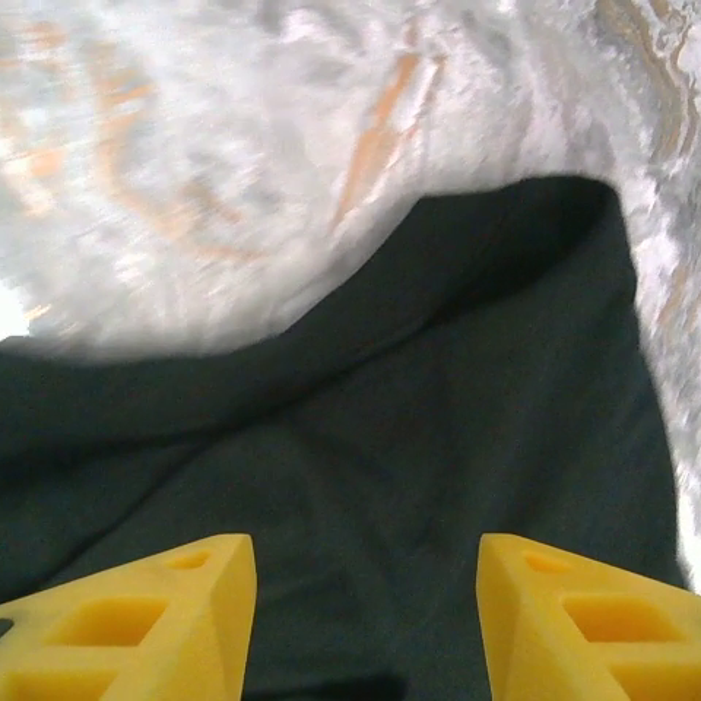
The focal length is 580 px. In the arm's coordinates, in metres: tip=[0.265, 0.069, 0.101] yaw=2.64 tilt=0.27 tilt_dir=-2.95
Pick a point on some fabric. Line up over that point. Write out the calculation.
Fabric: at (465, 395)
Spot straight below the gripper: (307, 396)
Error right in the picture ≈ 0.047 m
Error up in the picture ≈ 0.000 m
Picture right, in the arm's axes = (cos(yaw), sin(yaw)) = (cos(2.64), sin(2.64)) = (-0.877, 0.481)
Picture up, in the arm's axes = (-sin(yaw), cos(yaw)) = (-0.481, -0.877)
Move = error right · picture right + error up · picture up = 0.047 · (-0.877, 0.481) + 0.000 · (-0.481, -0.877) = (-0.041, 0.023) m
Target = tip + move = (0.265, 0.069) + (-0.041, 0.023) = (0.224, 0.092) m
Length of the move = √((-0.041)² + 0.023²) = 0.047 m
Lined up before the move (within 0.02 m)? 0.047 ≥ 0.02, so no
